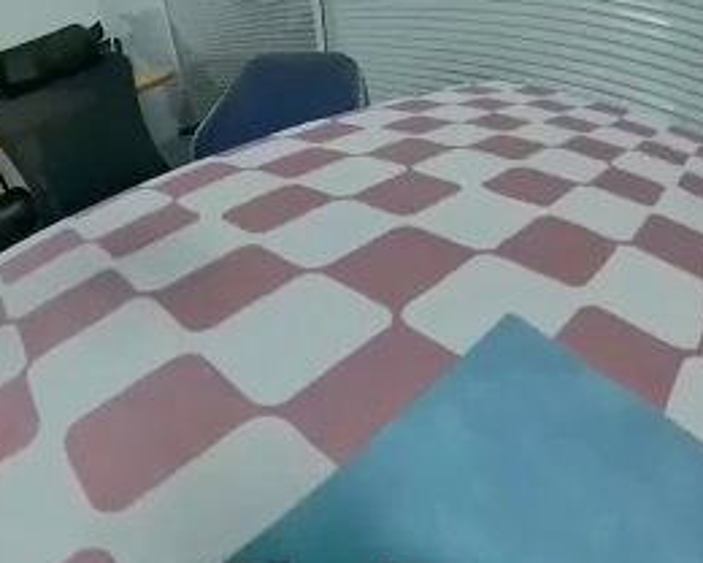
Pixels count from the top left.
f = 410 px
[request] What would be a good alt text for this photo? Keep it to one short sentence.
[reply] A flat blue item lies on a table with a pink and white checkered surface, in a room with blinds.
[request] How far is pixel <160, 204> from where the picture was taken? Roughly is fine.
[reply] Its depth is about 38 centimetres.
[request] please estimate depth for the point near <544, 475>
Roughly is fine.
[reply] Estimated at 14 centimetres.
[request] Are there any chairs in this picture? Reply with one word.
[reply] Yes
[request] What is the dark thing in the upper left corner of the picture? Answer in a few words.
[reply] A black office chair with a headrest
